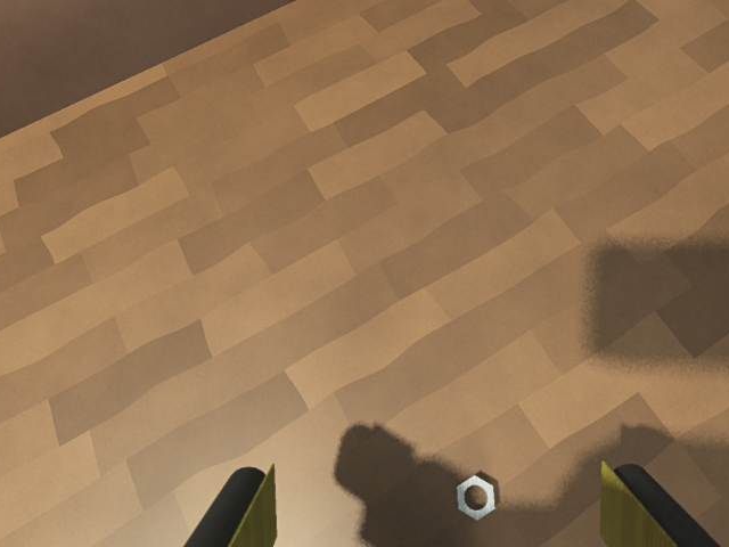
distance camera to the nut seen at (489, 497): 7.0 inches
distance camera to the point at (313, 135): 10.4 inches
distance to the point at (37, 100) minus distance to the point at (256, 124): 9.6 inches
